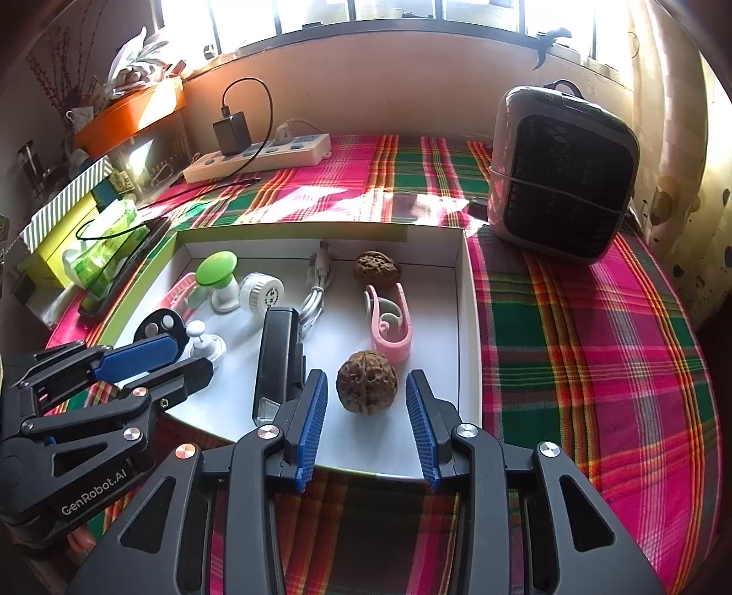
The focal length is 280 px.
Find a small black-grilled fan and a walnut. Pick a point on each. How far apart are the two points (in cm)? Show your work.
Small black-grilled fan: at (565, 158), depth: about 13.1 cm
Walnut: at (367, 379), depth: about 11.8 cm
Offset across the image: about 18.5 cm
Depth offset = 13.1 - 11.8 = 1.3 cm
Total distance = sqrt(offset across the image^2 + depth offset^2) = sqrt(18.5^2 + 1.3^2) = 18.5 cm
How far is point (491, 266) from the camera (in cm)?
19.6
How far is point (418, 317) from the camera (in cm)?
17.0
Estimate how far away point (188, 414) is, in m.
0.14
